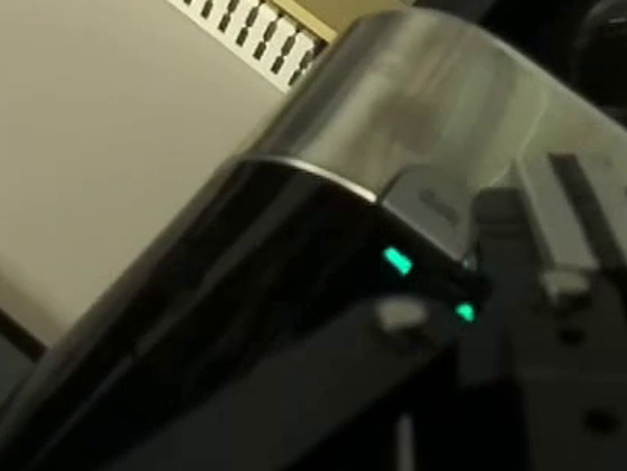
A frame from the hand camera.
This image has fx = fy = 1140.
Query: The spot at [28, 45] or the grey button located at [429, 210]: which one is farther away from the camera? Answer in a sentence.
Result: Measured from the camera, the farther of the spot at [28, 45] and the grey button located at [429, 210] is the spot at [28, 45].
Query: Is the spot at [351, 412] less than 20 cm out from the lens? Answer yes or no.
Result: Yes
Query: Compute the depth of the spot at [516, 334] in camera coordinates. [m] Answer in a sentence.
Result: The camera is separated from the spot at [516, 334] by 0.122 m.
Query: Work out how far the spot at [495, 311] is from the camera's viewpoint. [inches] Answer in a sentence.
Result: Seen from the camera, the spot at [495, 311] lies at a depth of 5.2 in.
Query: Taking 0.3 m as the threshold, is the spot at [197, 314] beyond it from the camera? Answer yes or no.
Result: No
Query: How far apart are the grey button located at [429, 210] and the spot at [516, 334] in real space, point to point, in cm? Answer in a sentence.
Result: In the real scene, the grey button located at [429, 210] and the spot at [516, 334] are separated by 5.7 cm, point to point.
